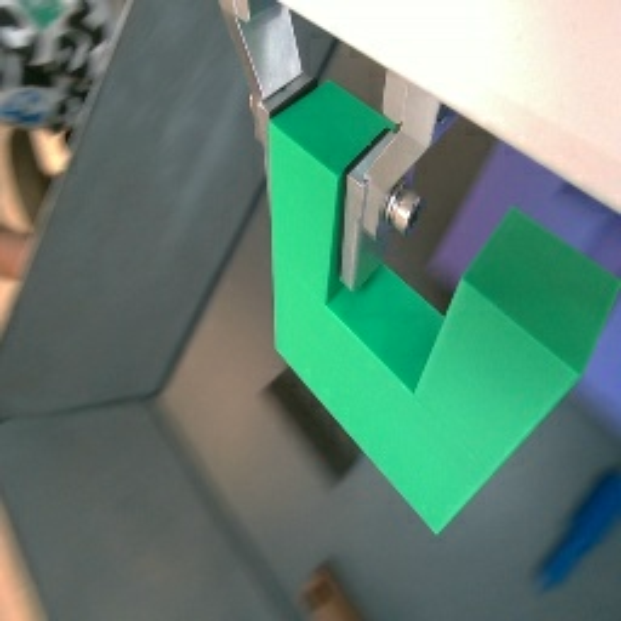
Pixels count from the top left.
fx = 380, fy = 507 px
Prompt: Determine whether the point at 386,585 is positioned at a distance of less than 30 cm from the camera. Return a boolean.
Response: false

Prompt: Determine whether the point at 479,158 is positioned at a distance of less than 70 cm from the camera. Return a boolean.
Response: true

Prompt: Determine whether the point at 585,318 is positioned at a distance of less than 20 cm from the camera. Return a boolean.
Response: true

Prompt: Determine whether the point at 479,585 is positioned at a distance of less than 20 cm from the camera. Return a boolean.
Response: false

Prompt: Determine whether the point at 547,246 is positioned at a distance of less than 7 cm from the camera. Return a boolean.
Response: false

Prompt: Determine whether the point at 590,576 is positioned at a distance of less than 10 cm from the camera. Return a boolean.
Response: false

